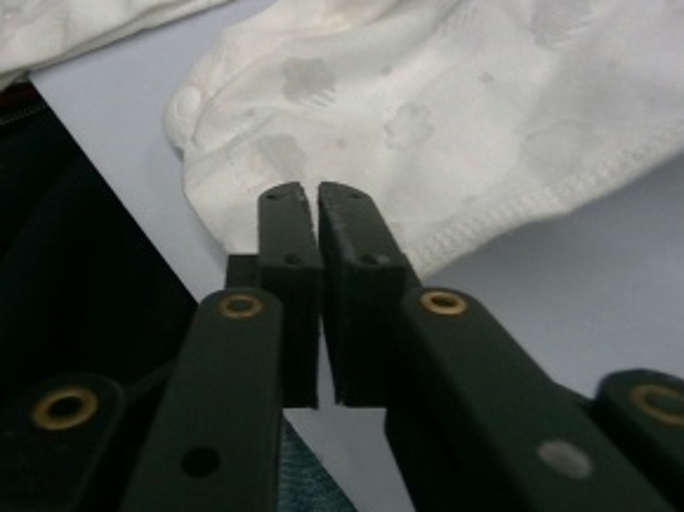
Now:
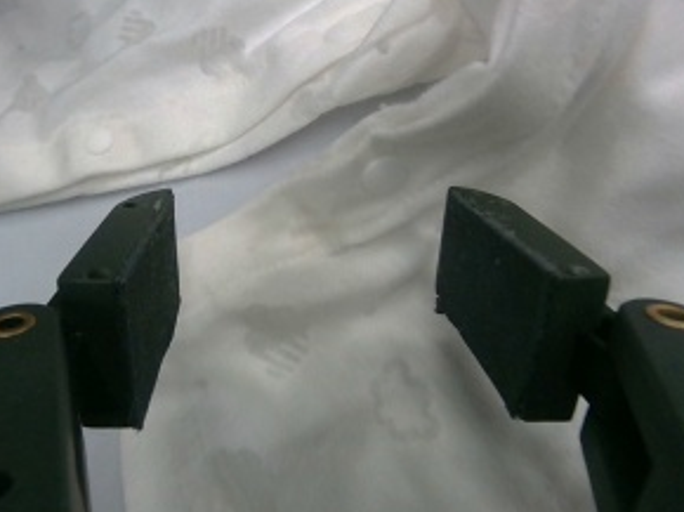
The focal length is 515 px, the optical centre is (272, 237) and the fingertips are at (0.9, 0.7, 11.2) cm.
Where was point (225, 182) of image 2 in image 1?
out of view
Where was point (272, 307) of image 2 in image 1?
[305, 60]
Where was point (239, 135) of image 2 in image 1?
out of view
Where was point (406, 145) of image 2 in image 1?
out of view
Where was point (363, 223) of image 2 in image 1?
out of view
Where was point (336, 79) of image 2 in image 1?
out of view
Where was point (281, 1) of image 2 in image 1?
out of view
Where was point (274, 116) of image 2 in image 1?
out of view
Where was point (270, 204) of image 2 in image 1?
out of view
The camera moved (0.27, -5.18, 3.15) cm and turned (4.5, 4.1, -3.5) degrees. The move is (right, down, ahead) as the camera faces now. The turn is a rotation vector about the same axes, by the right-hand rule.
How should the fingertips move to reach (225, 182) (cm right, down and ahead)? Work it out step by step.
Match in image 1: out of view, so can't triangulate
Estimated depth ~ 14.5 cm
Right of the camera = (x - centre x) * depth / focal length = (225 - 272) * 14.5 / 515 = -1.3 cm
Down from the camera = (y - centre y) * depth / focal length = (182 - 237) * 14.5 / 515 = -1.5 cm
Offset = (right, down, depth) - fingertips = (-1.3, -1.5, 14.5) - (0.9, 0.7, 11.2) = (-2.2, -2.2, 3.3) cm
Between the fingers? no
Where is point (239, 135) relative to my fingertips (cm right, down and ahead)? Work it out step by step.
Match in image 1: out of view, so can't triangulate
Estimated depth ~ 14.2 cm
Right of the camera = (x - centre x) * depth / focal length = (239 - 272) * 14.2 / 515 = -0.9 cm
Down from the camera = (y - centre y) * depth / focal length = (135 - 237) * 14.2 / 515 = -2.8 cm
Offset = (right, down, depth) - fingertips = (-0.9, -2.8, 14.2) - (0.9, 0.7, 11.2) = (-1.8, -3.5, 3.0) cm
Between the fingers? no
